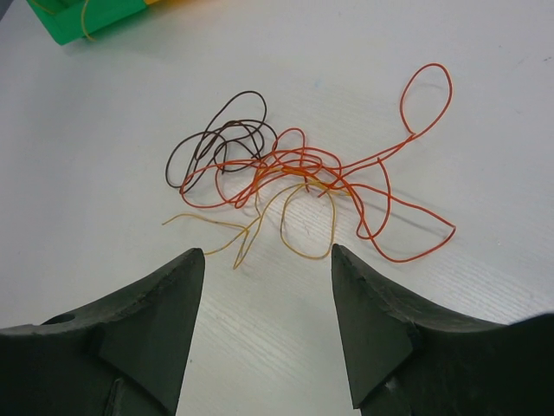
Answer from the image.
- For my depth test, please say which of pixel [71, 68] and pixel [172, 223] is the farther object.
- pixel [71, 68]
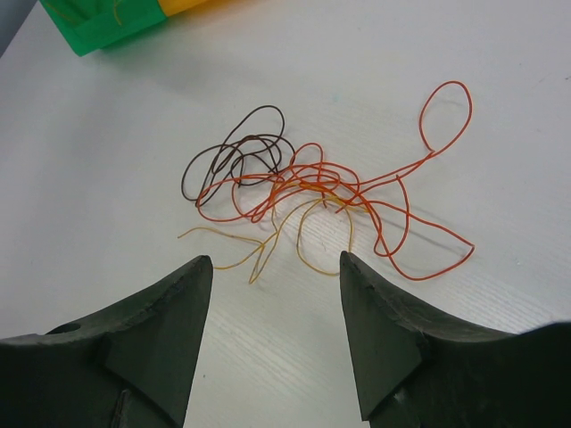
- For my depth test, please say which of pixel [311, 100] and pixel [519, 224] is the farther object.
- pixel [311, 100]
